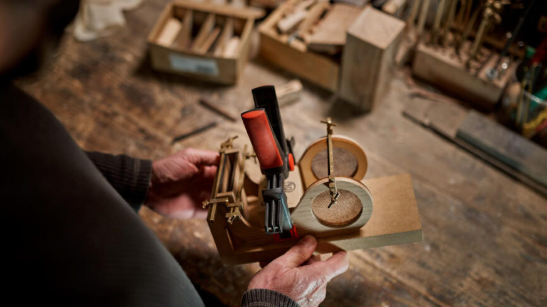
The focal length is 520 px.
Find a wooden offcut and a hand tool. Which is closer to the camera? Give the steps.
Wooden offcut: at (369, 57), depth ≈ 90.5 cm
Hand tool: at (270, 157), depth ≈ 63.8 cm
Depths: 63.8 < 90.5
Closer: hand tool
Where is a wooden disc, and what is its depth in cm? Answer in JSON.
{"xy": [340, 160], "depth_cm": 70.1}
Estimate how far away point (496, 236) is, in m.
0.820
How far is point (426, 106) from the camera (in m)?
0.997
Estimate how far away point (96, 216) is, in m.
0.487
